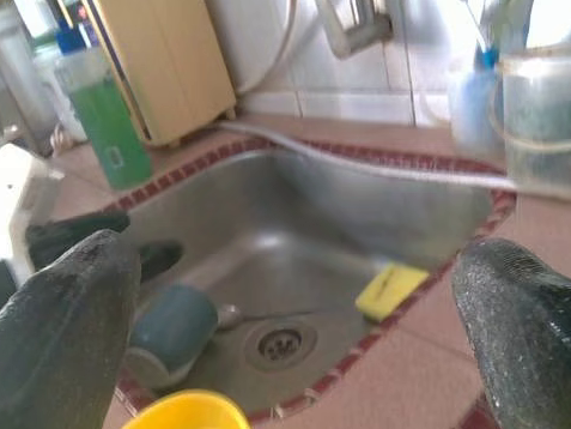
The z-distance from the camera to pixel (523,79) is 12.9 in.
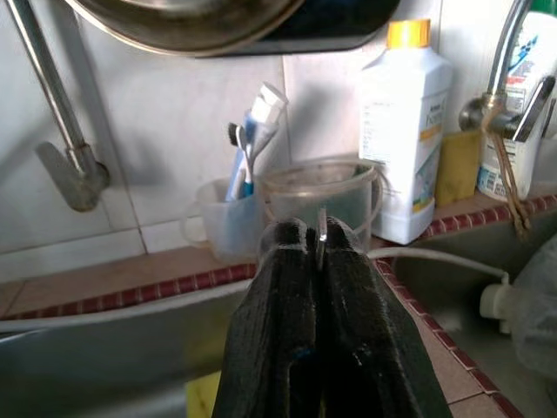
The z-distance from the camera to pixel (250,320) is 2.5 in.
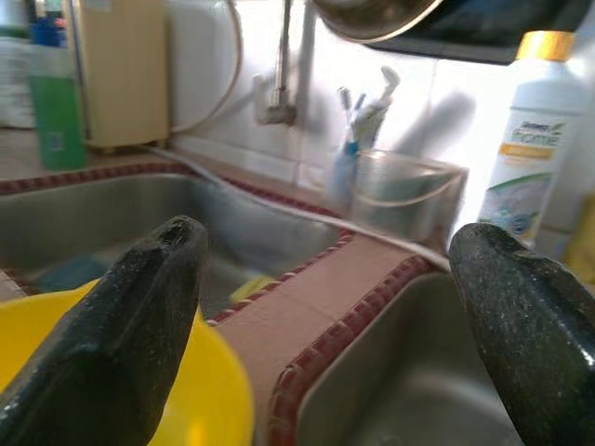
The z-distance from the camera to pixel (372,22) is 17.4 in.
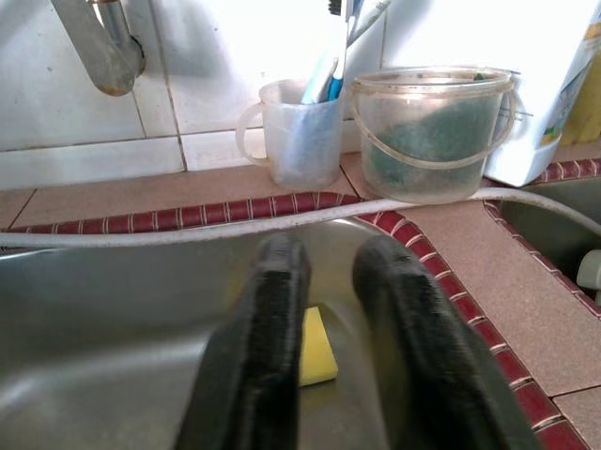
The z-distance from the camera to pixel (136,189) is 13.5 in.
